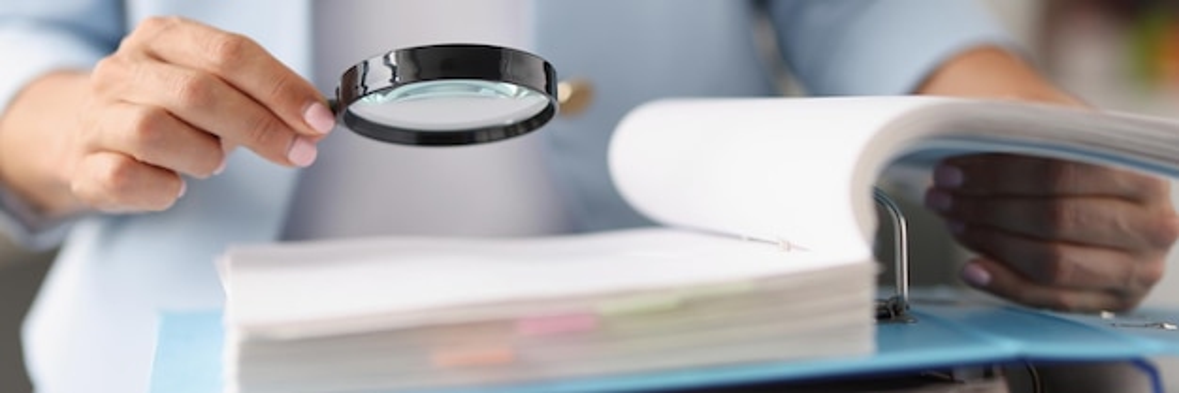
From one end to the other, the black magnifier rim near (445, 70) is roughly 75mm.
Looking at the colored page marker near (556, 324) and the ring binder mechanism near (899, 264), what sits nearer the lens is the colored page marker.
